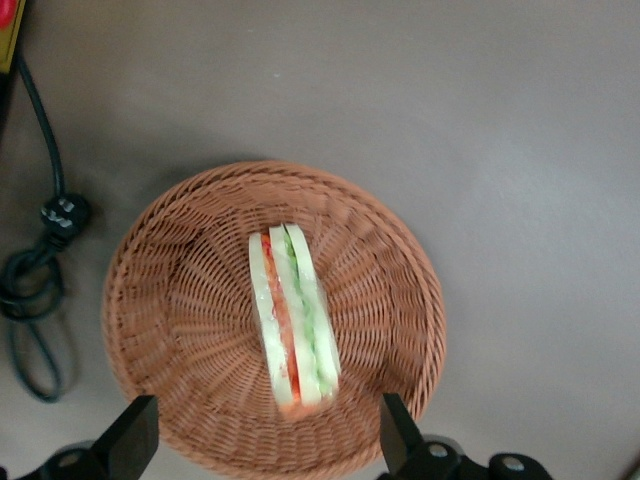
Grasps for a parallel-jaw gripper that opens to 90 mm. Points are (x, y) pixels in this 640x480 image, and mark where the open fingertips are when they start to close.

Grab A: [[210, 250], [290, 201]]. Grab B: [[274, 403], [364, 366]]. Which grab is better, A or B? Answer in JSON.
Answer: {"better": "B", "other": "slips"}

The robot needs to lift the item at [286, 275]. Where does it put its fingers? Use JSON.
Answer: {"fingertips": [[264, 372], [354, 357]]}

